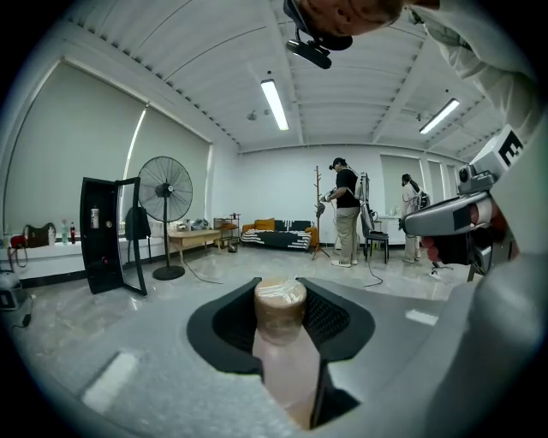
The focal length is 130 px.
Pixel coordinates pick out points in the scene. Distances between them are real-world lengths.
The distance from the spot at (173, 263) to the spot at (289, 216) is 2.7 meters.
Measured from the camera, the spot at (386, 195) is 2.7 meters away.
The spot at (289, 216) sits 3.3 meters from the camera.
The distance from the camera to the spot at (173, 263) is 1.5 meters.
